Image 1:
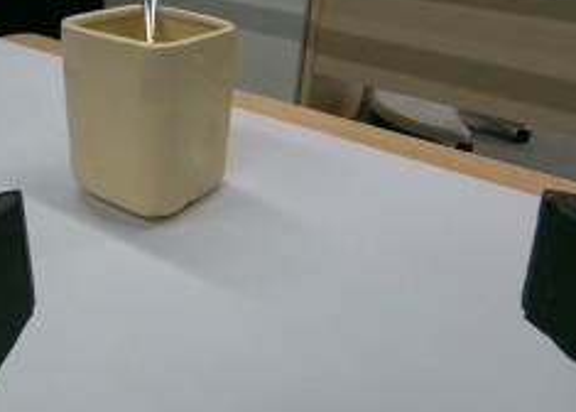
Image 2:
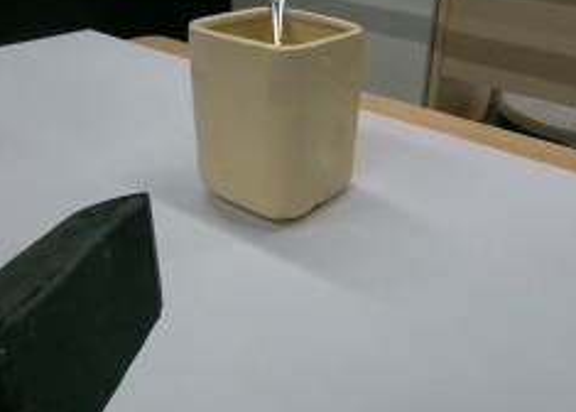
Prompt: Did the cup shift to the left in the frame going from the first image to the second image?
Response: no

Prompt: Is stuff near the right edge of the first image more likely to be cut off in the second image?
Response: yes

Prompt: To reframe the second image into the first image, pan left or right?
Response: right

